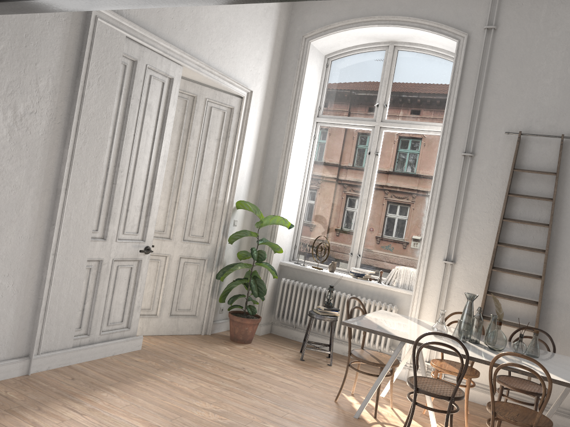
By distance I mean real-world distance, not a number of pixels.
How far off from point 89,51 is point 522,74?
416 centimetres

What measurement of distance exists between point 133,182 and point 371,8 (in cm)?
352

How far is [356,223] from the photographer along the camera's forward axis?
255 inches

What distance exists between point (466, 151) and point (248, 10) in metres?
2.88

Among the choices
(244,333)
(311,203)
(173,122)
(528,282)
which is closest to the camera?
(528,282)

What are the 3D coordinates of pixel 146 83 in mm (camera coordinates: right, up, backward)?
(-1262, 1182, -4663)

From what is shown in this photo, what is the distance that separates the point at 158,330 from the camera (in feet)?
18.5

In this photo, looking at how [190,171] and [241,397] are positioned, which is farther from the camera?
[190,171]

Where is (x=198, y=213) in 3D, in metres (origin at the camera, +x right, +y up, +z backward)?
(-0.98, 0.00, -5.81)

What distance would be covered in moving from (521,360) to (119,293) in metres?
3.47

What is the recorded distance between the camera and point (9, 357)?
383 centimetres

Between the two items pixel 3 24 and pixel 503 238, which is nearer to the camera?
pixel 3 24

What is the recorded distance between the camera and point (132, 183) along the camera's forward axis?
4.69 m

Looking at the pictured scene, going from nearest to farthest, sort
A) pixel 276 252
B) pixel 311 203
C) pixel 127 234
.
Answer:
1. pixel 127 234
2. pixel 276 252
3. pixel 311 203

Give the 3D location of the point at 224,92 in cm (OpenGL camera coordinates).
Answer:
(-69, 138, -584)

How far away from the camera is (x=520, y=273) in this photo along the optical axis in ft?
16.6

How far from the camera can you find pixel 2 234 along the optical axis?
3.63 meters

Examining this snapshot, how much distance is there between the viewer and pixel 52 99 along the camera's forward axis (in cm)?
381

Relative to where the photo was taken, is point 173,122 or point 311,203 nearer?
point 173,122

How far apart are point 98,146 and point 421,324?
3.24 meters

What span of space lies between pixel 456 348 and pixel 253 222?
3.31 metres

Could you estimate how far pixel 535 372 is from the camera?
11.2 ft

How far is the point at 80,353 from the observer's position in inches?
172
